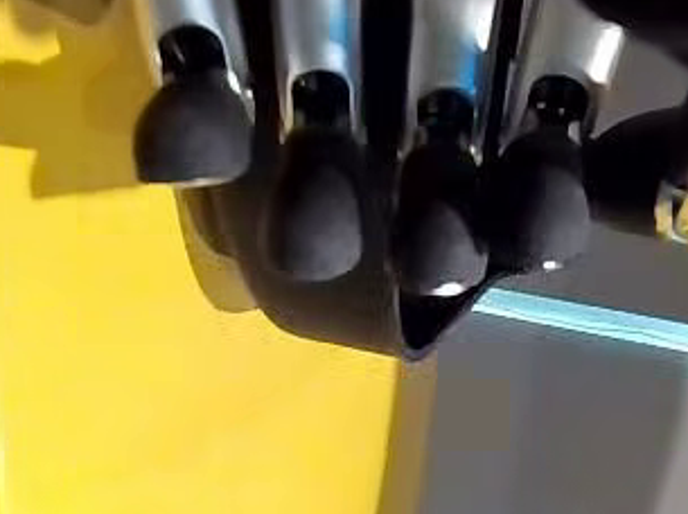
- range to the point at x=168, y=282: 7 inches
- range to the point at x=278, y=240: 4 inches
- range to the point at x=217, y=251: 7 inches
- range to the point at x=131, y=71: 6 inches
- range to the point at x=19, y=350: 5 inches
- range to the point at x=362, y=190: 4 inches
